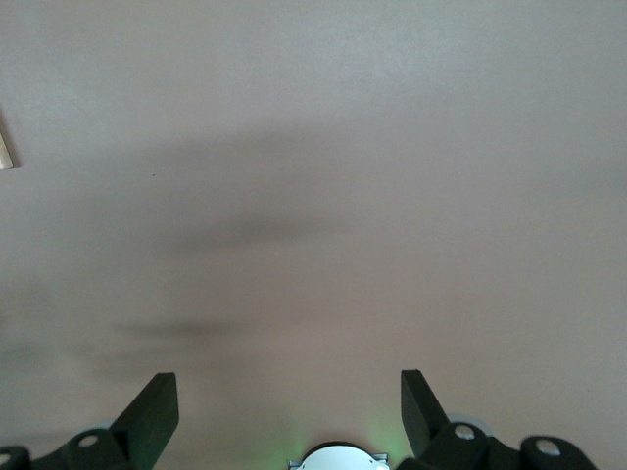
[request] Is the point at x=137, y=226 less than 1000 mm from the camera?
[reply] yes
[request] How far is the point at x=290, y=330 from me, looking through this camera?
[reply] 593 mm
[request] Can you tell how far the point at x=207, y=123 is from the camera?
[reply] 484 mm
[request] What distance separates the point at x=120, y=156 from the camera?
[reply] 499 mm
[request] Pick the nearer of the point at x=163, y=281 and the point at x=453, y=57.
[reply] the point at x=453, y=57
[request] I'd like to know the distance between the point at x=163, y=281 and the point at x=107, y=216.
[reply] 120 mm
